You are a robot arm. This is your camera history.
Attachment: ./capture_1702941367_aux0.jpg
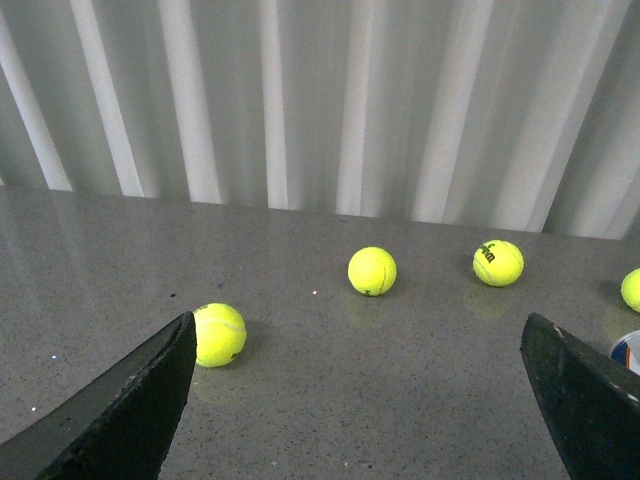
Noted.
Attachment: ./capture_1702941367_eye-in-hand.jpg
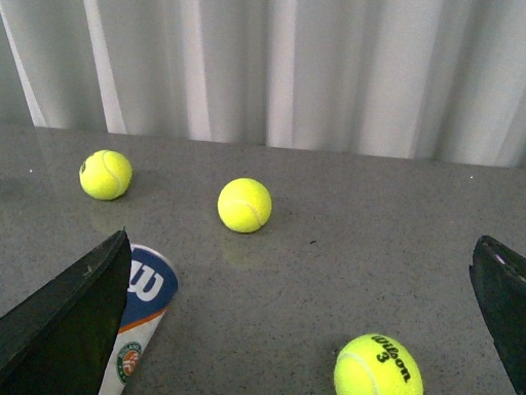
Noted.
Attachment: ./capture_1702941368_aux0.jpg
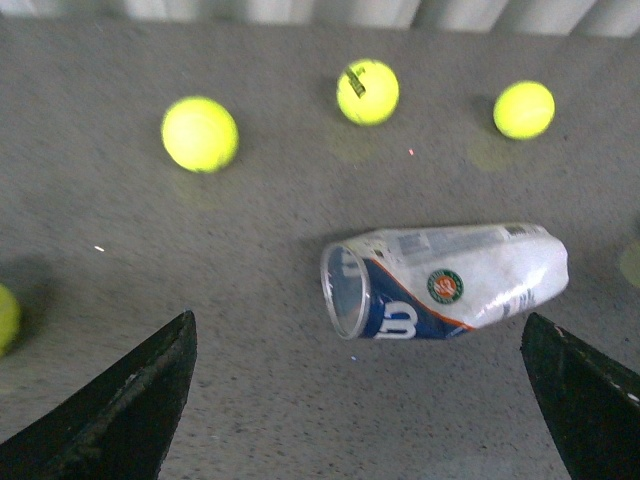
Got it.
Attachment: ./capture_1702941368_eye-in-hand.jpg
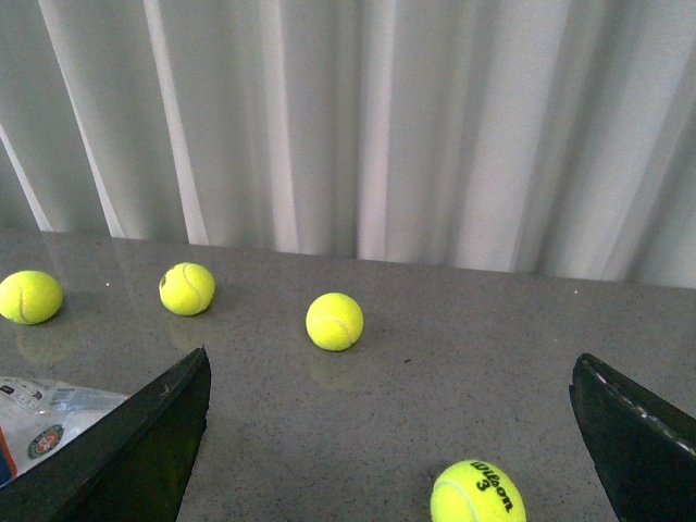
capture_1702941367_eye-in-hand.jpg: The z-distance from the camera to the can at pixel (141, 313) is 37.3 centimeters.
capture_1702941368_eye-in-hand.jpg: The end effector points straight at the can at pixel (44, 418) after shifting 25.1 centimeters left and 20.8 centimeters down.
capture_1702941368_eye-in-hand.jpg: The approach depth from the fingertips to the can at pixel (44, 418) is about 16.0 centimeters.
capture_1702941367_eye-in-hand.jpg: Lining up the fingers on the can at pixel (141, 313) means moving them 11.8 centimeters left and 24.4 centimeters down.
